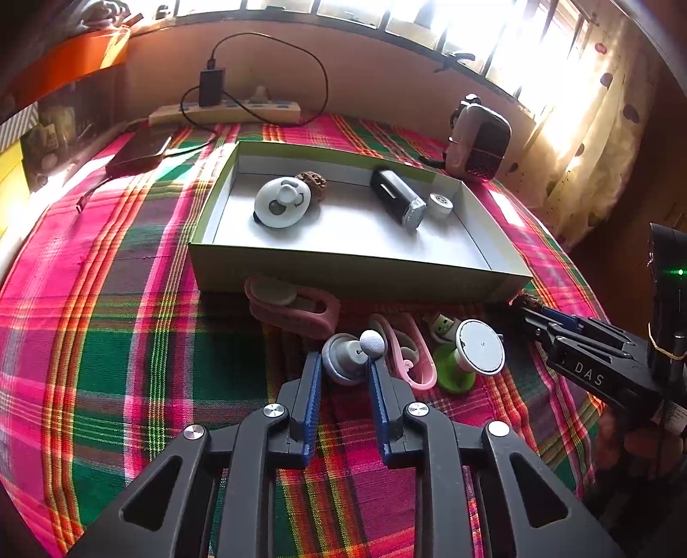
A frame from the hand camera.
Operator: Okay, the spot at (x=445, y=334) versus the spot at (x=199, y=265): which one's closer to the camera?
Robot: The spot at (x=199, y=265)
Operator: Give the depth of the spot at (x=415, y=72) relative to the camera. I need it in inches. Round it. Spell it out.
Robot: Sixteen inches
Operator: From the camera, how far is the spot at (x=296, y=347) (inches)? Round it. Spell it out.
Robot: Five inches
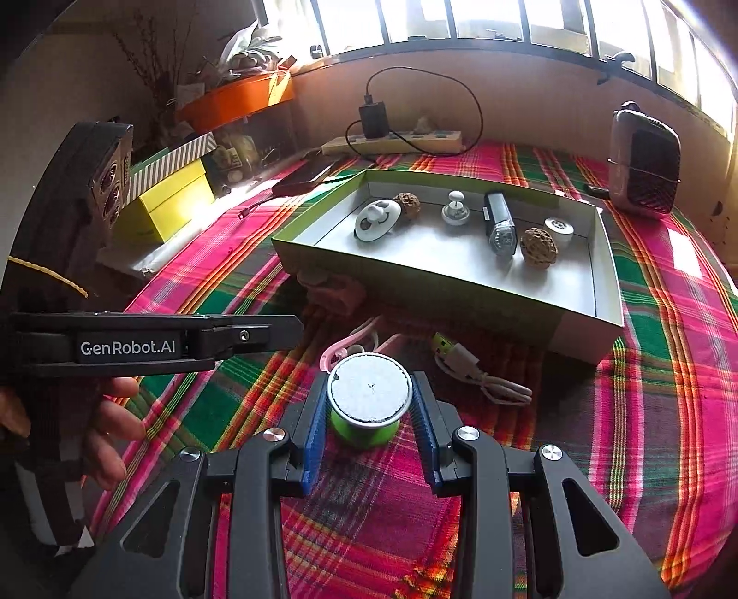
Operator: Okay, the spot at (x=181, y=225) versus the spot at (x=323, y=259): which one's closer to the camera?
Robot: The spot at (x=323, y=259)
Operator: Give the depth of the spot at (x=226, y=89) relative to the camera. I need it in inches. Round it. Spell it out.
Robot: Fourteen inches
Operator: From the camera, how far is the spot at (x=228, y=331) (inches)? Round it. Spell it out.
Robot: Four inches
